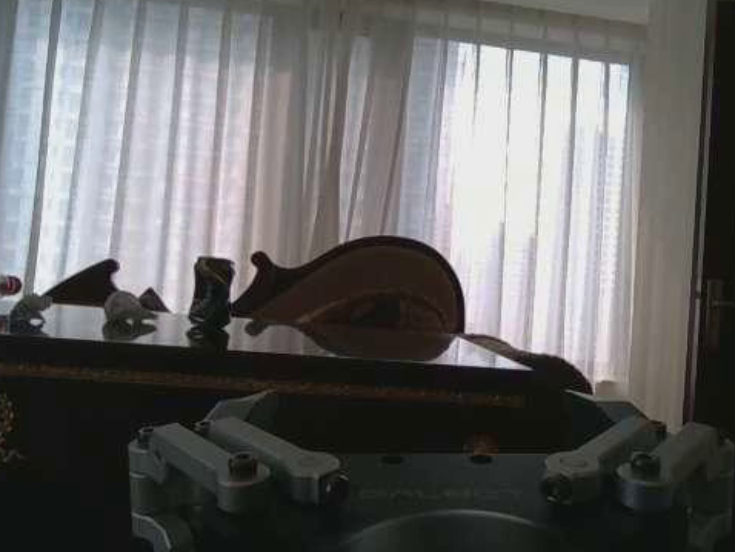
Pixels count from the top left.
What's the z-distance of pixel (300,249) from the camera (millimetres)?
2998 millimetres
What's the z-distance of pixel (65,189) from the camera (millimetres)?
2888 millimetres
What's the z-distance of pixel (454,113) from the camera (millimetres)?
3096 millimetres
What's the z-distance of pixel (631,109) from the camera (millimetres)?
3193 millimetres
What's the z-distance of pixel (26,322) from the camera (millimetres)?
744 millimetres
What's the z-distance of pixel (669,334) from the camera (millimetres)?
2321 millimetres
